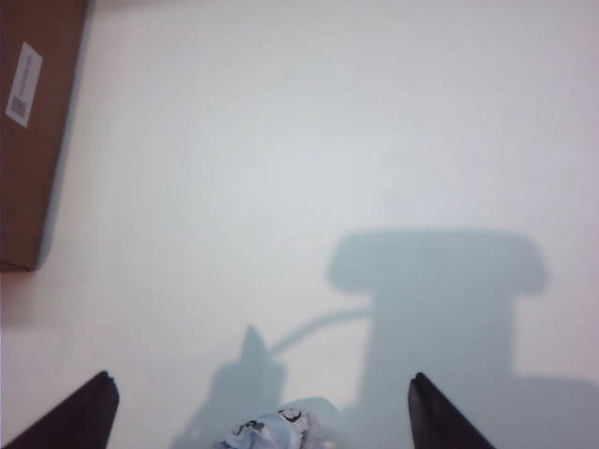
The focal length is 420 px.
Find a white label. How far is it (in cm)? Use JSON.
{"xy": [23, 84], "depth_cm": 21.4}
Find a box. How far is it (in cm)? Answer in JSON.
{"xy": [33, 140], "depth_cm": 21.7}
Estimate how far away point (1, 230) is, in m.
0.20
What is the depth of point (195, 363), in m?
0.19
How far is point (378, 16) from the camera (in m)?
0.23
